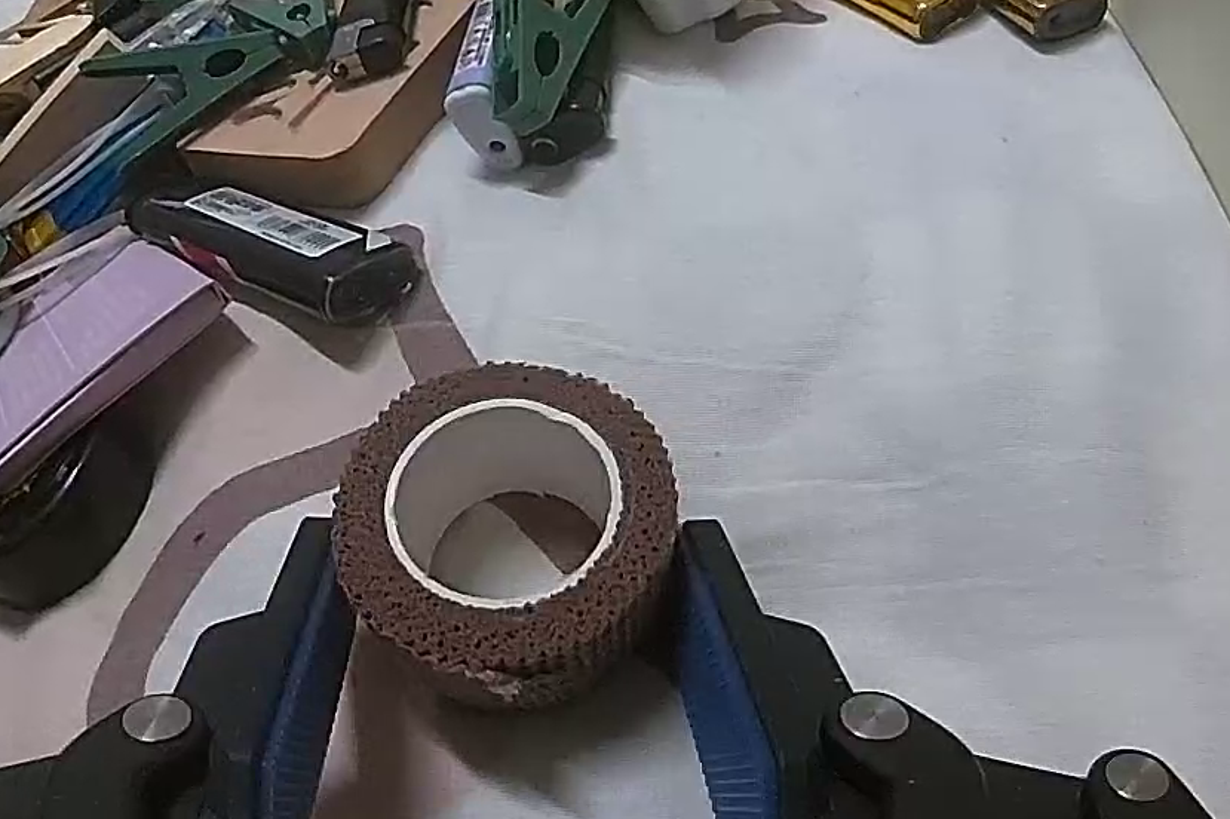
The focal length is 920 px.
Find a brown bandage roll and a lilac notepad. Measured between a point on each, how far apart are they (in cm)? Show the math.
Brown bandage roll: pixel (484, 432), depth ≈ 11.9 cm
Lilac notepad: pixel (88, 344), depth ≈ 16.9 cm
Gap in the image plane ≈ 8.1 cm
Depth gap = 16.9 − 11.9 = 5.0 cm
Total distance = √(gap in the image plane² + depth gap²) = √(8.1² + 5.0²) = 9.5 cm
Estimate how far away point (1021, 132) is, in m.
0.148
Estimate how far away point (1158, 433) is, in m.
0.104
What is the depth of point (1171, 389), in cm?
10.7
